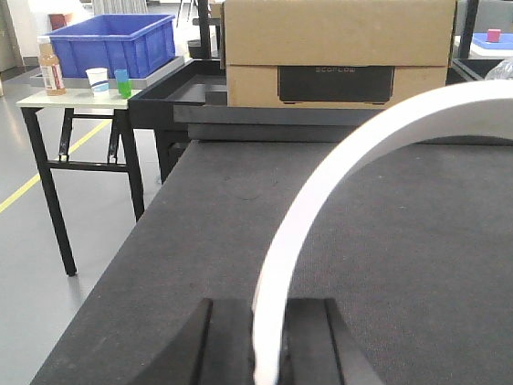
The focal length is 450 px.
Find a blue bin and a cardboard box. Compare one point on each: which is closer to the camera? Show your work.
Blue bin: at (115, 41), depth ≈ 150.5 cm
Cardboard box: at (339, 45), depth ≈ 93.1 cm
Comparison: 93.1 < 150.5
Closer: cardboard box
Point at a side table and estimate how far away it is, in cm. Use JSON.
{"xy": [60, 95], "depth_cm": 154.6}
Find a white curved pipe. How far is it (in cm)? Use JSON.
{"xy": [361, 142], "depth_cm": 11.1}
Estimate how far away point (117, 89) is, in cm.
155.8
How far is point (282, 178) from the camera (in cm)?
86.2
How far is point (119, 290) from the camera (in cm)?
58.7
